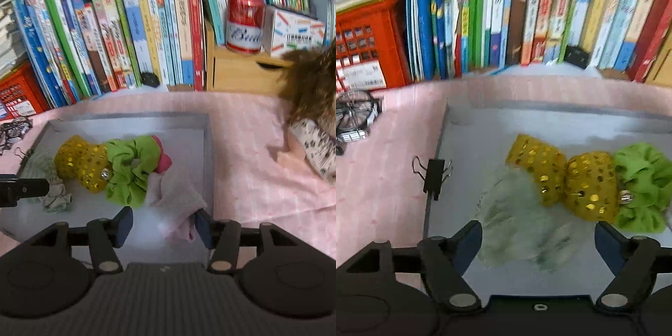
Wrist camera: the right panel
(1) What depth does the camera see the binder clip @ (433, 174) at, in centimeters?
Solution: 22.1 cm or so.
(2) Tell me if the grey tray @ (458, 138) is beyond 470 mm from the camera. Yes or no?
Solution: no
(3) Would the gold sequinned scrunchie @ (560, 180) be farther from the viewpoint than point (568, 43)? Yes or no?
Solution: no
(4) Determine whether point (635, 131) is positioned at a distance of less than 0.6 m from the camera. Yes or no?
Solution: yes
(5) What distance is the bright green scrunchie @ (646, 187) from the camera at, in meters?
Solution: Its depth is about 0.209 m.
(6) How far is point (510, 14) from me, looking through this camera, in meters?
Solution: 0.298 m from the camera.
